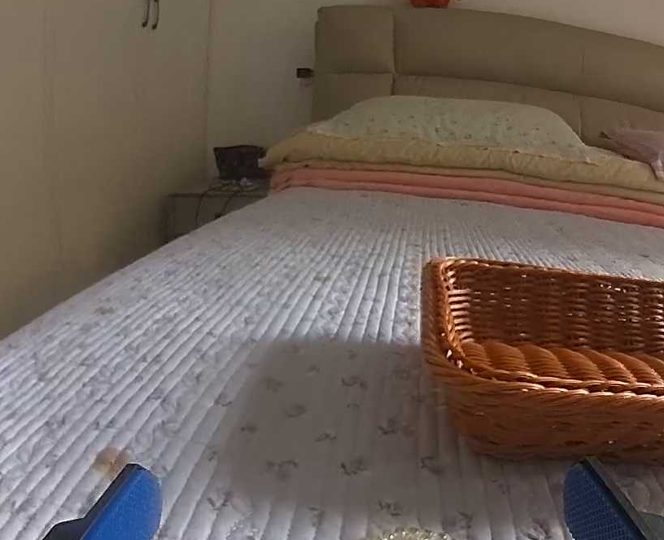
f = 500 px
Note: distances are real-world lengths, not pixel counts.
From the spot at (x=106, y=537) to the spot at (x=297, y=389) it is 23cm.
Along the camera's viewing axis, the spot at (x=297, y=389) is 31cm out.
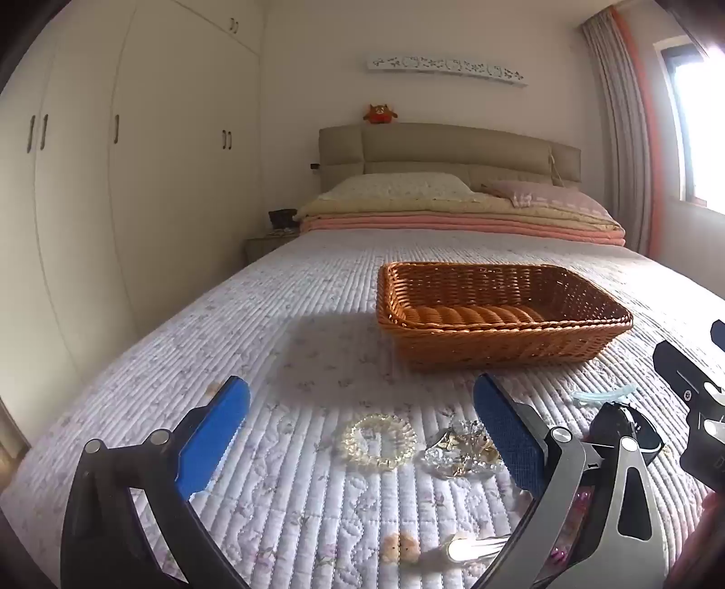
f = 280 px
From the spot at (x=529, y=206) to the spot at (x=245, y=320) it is 126cm.
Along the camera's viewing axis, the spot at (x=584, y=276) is 53cm out.
